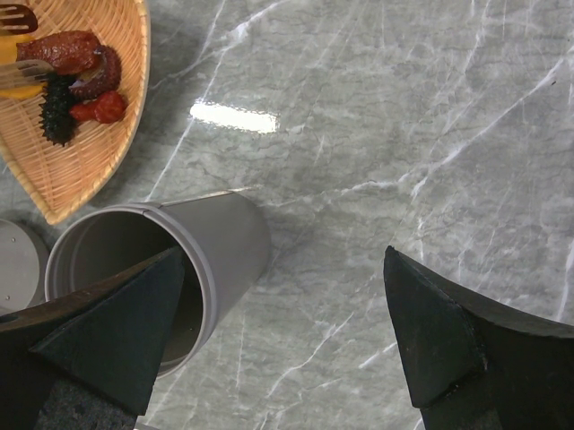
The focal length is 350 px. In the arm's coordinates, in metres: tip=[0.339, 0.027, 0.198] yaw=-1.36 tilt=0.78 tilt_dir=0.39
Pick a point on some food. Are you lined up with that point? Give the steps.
Food: pixel (68, 49)
Where the gripper would land if lowered vertically: (323, 210)
Error right in the image ≈ -0.231 m
Error up in the image ≈ 0.148 m
Image right, in the arm's axes = (cos(yaw), sin(yaw)) = (cos(-1.36), sin(-1.36)) = (0.209, -0.978)
Image up, in the arm's axes = (-sin(yaw), cos(yaw)) = (0.978, 0.209)
Move = error right × image right + error up × image up = -0.231 × (0.209, -0.978) + 0.148 × (0.978, 0.209) = (0.096, 0.257) m
Target = tip + move = (0.339, 0.027) + (0.096, 0.257) = (0.435, 0.284) m
Length of the move = √(0.096² + 0.257²) = 0.274 m
Lined up (within 0.02 m)? 0.274 ≥ 0.02, so no
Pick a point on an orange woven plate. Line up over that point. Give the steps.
Orange woven plate: pixel (60, 178)
Where the gripper would land if lowered vertically: (323, 210)
Error right in the image ≈ -0.261 m
Error up in the image ≈ 0.029 m
Image right, in the arm's axes = (cos(yaw), sin(yaw)) = (cos(-1.36), sin(-1.36)) = (0.209, -0.978)
Image up, in the arm's axes = (-sin(yaw), cos(yaw)) = (0.978, 0.209)
Move = error right × image right + error up × image up = -0.261 × (0.209, -0.978) + 0.029 × (0.978, 0.209) = (-0.026, 0.261) m
Target = tip + move = (0.339, 0.027) + (-0.026, 0.261) = (0.313, 0.288) m
Length of the move = √((-0.026)² + 0.261²) = 0.262 m
Lined up to begin with (within 0.02 m)? 0.262 ≥ 0.02, so no
